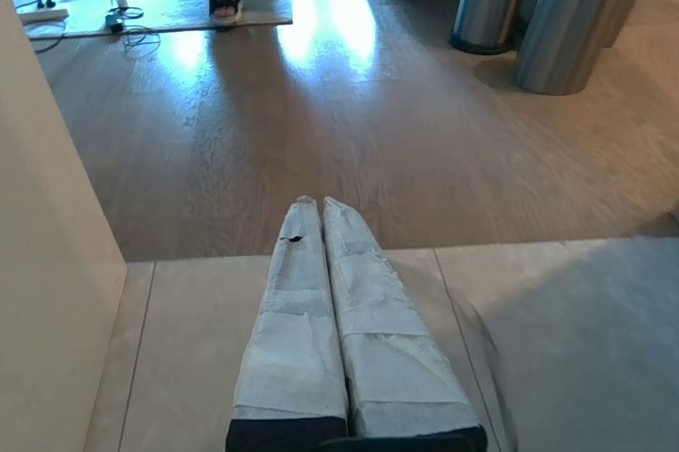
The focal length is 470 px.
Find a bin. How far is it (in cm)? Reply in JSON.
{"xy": [572, 22], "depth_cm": 129.1}
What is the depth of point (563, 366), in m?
0.823
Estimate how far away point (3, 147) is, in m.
0.579
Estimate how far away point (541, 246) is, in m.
1.014
